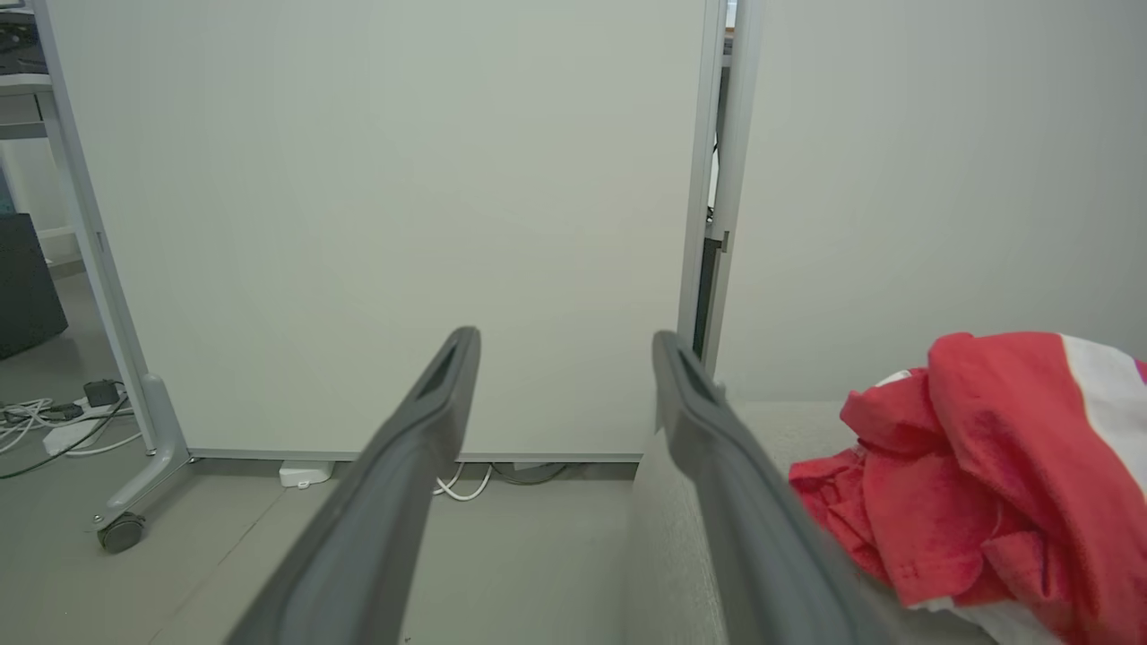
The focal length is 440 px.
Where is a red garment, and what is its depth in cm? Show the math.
Location: (978, 504)
Endpoints: (968, 335), (968, 605)
Size in the image = 605 - 335 = 270 px
Actual size ≈ 14.2 cm
Depth = focal length × actual size / size in the image = 440 × 14.2 / 270 = 23.1 cm
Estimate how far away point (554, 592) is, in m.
0.65
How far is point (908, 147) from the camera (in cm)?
62.6
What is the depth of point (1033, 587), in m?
0.18
